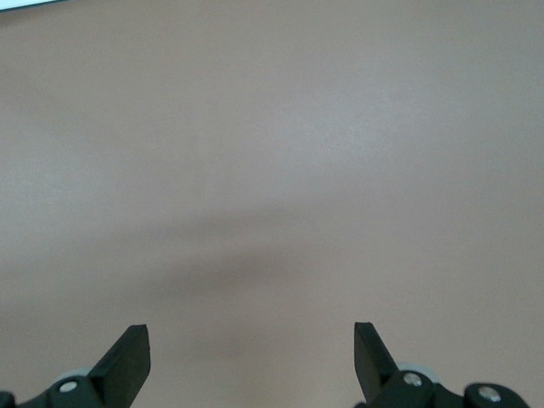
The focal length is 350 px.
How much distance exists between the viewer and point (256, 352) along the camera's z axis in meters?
0.644

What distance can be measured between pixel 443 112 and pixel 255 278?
429mm

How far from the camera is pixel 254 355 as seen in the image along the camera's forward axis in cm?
64.5

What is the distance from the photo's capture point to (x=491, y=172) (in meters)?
0.578

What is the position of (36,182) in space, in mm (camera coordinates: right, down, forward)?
(-433, -39, 636)

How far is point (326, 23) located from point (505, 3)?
28.5cm

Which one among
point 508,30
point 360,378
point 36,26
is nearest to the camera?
point 360,378

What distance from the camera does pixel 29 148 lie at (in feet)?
2.065

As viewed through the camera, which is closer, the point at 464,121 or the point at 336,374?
the point at 464,121

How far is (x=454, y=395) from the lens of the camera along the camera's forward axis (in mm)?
103

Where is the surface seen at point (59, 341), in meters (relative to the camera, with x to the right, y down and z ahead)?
(-0.410, 0.265, 0.669)

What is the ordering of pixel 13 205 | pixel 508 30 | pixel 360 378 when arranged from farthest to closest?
pixel 13 205, pixel 508 30, pixel 360 378

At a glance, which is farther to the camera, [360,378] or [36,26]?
[36,26]

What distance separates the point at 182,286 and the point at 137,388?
0.520 meters

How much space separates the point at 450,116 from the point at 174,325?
0.611m

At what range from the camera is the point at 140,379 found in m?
0.141

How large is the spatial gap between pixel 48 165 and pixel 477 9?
782 mm

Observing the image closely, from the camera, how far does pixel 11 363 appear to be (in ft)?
2.239

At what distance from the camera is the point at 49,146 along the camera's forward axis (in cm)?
62.7

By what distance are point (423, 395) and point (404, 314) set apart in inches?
22.52

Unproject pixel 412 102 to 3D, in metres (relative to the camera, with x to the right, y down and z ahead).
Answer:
(0.233, -0.169, 0.574)

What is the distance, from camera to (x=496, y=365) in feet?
2.015

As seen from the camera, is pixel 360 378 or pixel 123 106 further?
pixel 123 106
